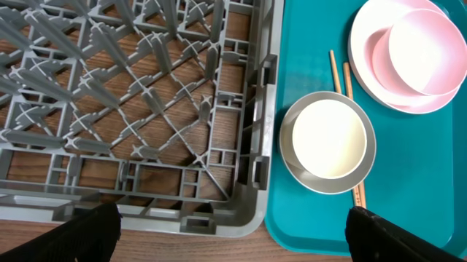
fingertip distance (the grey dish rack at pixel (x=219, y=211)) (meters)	0.152
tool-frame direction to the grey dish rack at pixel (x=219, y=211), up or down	down
